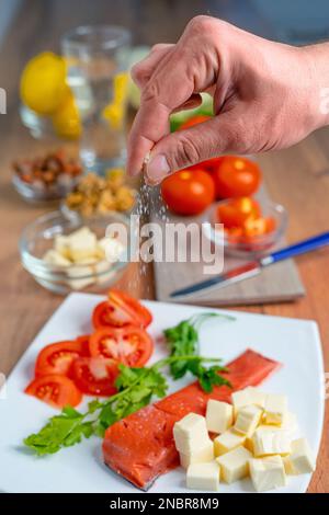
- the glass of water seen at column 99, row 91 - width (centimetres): 5.4
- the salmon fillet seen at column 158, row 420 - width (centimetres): 4.4
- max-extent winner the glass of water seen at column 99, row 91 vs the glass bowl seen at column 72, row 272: glass of water
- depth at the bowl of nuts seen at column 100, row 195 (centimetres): 113.3
